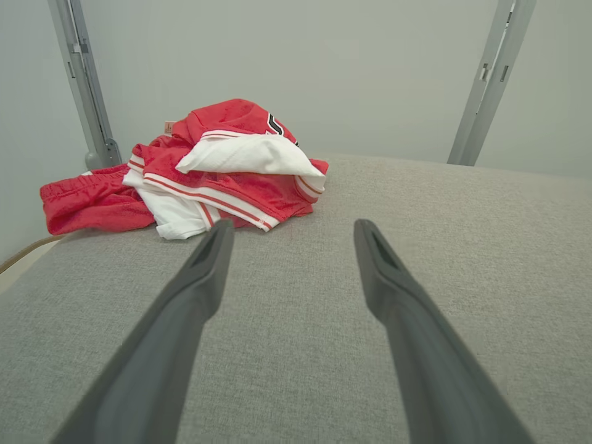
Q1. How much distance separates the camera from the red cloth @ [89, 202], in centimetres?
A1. Close to 32.4 cm.

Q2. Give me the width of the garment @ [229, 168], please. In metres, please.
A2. Approximately 0.168 m.

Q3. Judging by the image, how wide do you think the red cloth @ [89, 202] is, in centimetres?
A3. Probably around 9.4 cm.

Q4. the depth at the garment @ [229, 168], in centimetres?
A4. Roughly 29.9 cm.

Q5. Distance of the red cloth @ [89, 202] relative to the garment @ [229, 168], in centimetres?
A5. Straight line: 16.2 cm.

